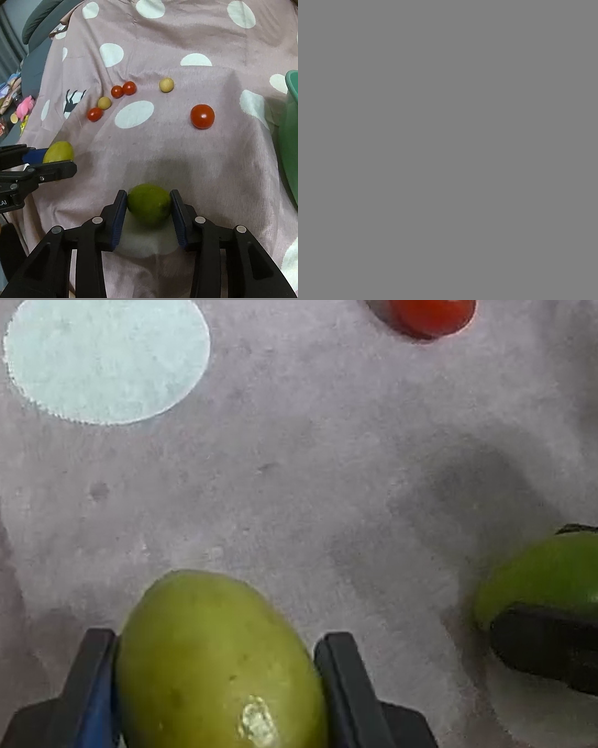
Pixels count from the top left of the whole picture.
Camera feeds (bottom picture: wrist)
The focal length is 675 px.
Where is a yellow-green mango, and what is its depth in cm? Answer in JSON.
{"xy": [222, 715], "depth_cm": 9.3}
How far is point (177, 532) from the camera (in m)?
0.18
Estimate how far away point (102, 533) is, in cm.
17.8
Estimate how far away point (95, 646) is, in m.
0.11
